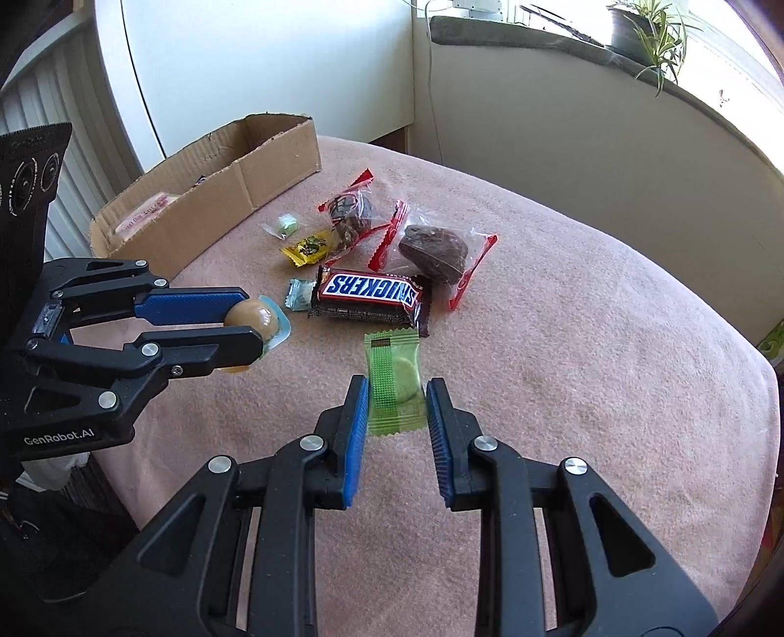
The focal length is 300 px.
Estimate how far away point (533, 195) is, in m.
0.630
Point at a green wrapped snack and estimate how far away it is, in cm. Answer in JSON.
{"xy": [394, 387], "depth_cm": 12.1}
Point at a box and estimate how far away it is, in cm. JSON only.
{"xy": [215, 195], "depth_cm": 21.9}
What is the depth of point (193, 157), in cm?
30.2
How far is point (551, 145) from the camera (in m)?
0.520
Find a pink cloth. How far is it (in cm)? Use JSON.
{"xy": [588, 367], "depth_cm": 15.9}
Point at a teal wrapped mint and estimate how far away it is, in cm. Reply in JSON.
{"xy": [299, 292], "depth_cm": 20.1}
